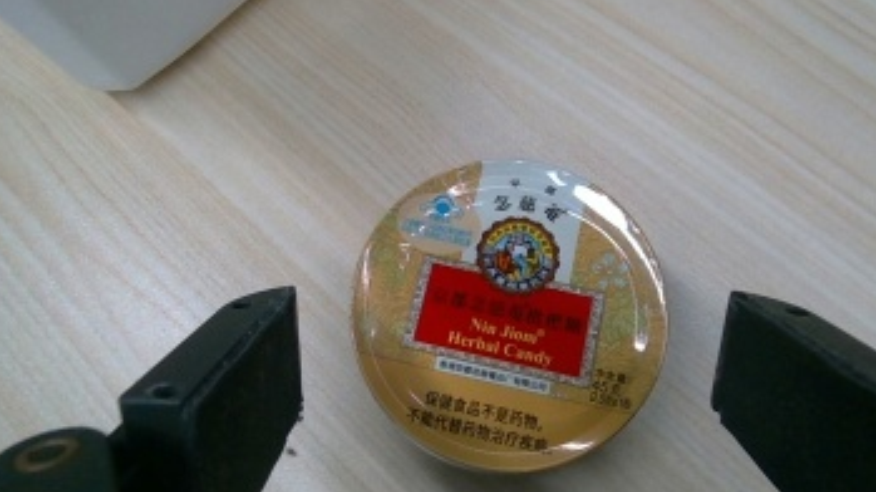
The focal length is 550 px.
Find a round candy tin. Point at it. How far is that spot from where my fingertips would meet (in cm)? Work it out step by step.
Where the fingertips would meet: at (496, 307), depth ~ 11.2 cm
Round candy tin: at (510, 320), depth ~ 11.8 cm
Ahead = object depth - fingertip depth = 11.8 - 11.2 = 0.6 cm
Right of the fingertips ~ 0.3 cm
Down from the fingertips ~ 0.3 cm
Distance = sqrt(ahead**2 + right**2 + down**2) = sqrt(0.6**2 + 0.3**2 + 0.3**2) = 0.7 cm
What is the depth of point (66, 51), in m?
0.134
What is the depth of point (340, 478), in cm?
13.5
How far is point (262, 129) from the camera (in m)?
0.158
